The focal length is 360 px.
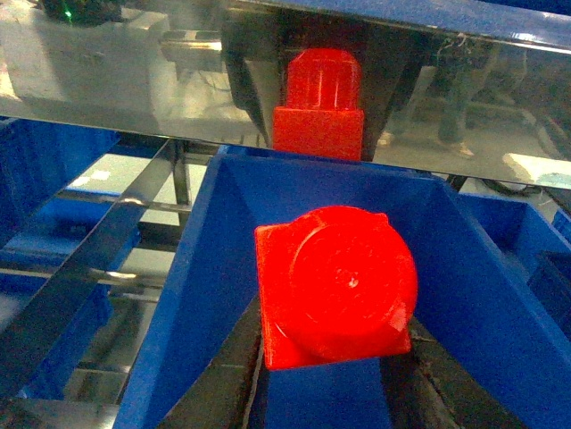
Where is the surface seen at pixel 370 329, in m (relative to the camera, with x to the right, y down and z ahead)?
(0.014, 0.020, 0.066)

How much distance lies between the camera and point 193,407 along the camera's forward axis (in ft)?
0.20

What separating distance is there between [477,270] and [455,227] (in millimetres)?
79

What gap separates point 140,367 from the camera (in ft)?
0.77

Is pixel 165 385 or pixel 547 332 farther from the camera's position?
pixel 547 332

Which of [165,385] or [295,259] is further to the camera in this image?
[165,385]

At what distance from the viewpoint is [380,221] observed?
7.6 cm

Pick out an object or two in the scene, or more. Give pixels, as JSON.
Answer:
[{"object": "open blue bin", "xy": [222, 233]}, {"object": "steel rail", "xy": [134, 80]}]

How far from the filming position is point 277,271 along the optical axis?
7.1 centimetres

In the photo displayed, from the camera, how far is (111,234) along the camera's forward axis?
23.57 inches

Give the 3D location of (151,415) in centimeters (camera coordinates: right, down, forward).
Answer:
(-8.9, 12.2, 22.4)

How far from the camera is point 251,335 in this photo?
0.07 meters

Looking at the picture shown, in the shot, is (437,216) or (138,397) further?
(437,216)

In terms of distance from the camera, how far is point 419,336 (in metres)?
0.07

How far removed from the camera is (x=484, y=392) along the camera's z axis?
0.07 meters

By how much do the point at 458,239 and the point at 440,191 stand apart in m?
0.09

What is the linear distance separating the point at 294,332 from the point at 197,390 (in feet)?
0.07

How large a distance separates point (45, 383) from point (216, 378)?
789 mm
